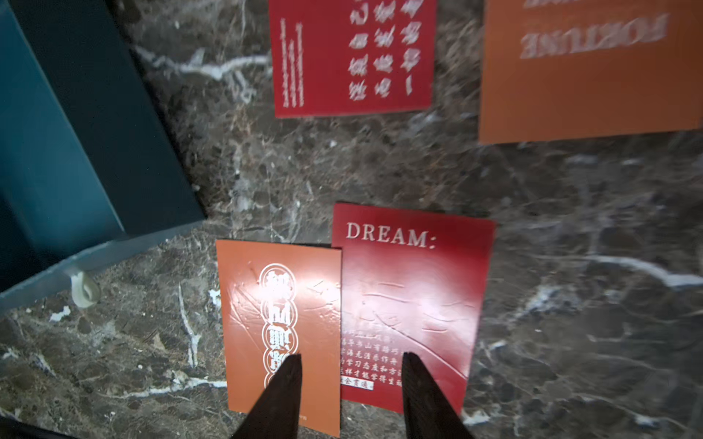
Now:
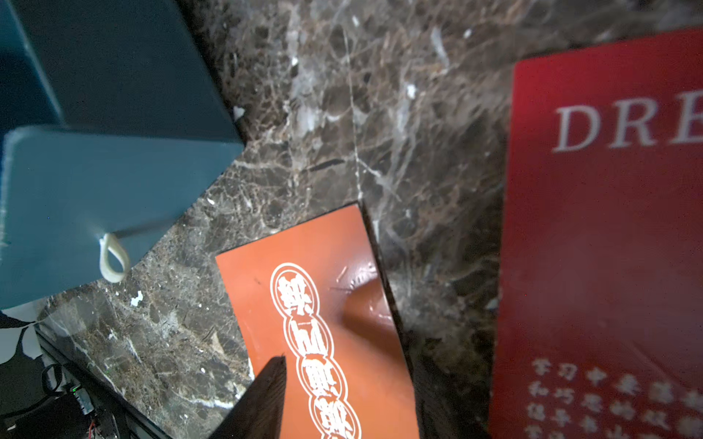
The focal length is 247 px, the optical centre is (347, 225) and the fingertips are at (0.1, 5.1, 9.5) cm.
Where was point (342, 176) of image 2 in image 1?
[263, 236]
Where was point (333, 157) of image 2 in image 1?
[258, 225]
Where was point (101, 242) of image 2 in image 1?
[73, 277]
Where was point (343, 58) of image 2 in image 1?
[266, 179]
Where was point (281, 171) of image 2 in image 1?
[225, 228]
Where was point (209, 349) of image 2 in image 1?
[149, 348]
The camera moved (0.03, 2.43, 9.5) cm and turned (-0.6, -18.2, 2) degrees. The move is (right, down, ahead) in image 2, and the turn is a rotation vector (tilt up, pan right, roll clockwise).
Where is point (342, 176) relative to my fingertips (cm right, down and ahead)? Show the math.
In image 1: (263, 236)
Lens distortion: small, but non-square pixels can throw off triangulation
Depth ≈ 9.7 cm
Right of the camera = (x - centre x) × depth / focal length = (342 - 347) × 9.7 / 247 = -0.2 cm
Down from the camera = (y - centre y) × depth / focal length = (176 - 225) × 9.7 / 247 = -1.9 cm
Offset = (right, down, depth) - fingertips = (-0.2, -1.9, 9.7) - (0.1, 5.1, 9.5) = (-0.3, -7.0, 0.2) cm
Between the fingers? no
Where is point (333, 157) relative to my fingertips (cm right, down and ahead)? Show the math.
In image 1: (258, 225)
Lens distortion: small
Corrected for the turn = (258, 225) rotated by (0.6, 18.2, -2) degrees = (340, 224)
Shift in y = 224 - 157 = 67 px
Pixels from centre = 224 - 225 = -1 px
Depth = (focal length × move down - pixels from centre × move ahead) / shift = (247 × 2.43 - (-1) × 9.5) / 67 = (600.21 - (-9.5)) / 67 = 609.71 / 67 = 9.1 cm
Right of the camera ≈ -0.5 cm
Down from the camera ≈ -2.3 cm
Offset = (right, down, depth) - fingertips = (-0.5, -2.3, 9.1) - (0.1, 5.1, 9.5) = (-0.6, -7.4, -0.4) cm
Between the fingers? no
